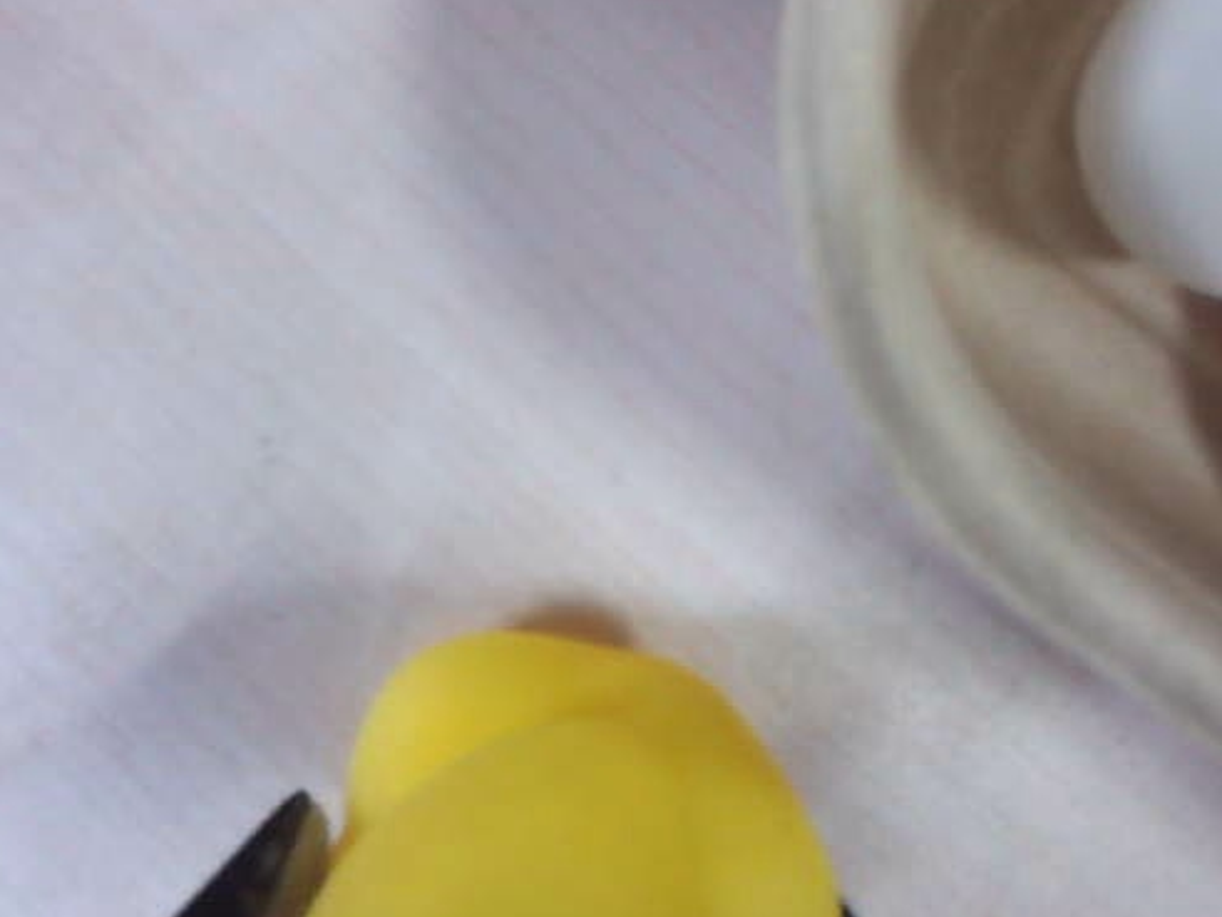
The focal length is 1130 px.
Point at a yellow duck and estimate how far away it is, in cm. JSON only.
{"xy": [565, 801], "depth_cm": 7.9}
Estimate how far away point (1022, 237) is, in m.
0.115
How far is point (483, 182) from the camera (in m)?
0.111
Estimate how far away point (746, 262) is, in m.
0.114
